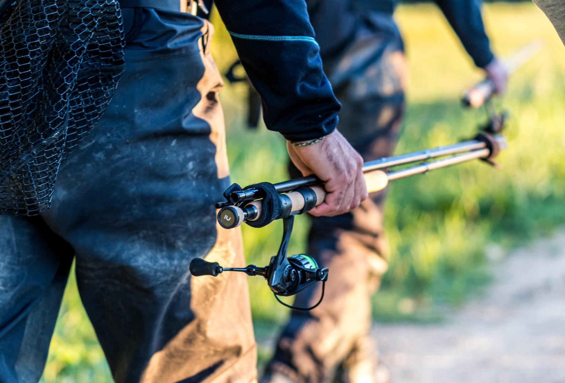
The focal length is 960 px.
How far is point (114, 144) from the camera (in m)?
1.55
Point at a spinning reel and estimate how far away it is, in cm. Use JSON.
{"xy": [277, 270], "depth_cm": 156.6}
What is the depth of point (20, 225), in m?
1.59
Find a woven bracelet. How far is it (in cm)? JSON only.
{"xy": [307, 142], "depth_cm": 158.4}
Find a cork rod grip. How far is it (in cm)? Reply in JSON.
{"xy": [320, 192], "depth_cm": 162.6}
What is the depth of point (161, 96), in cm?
156.9
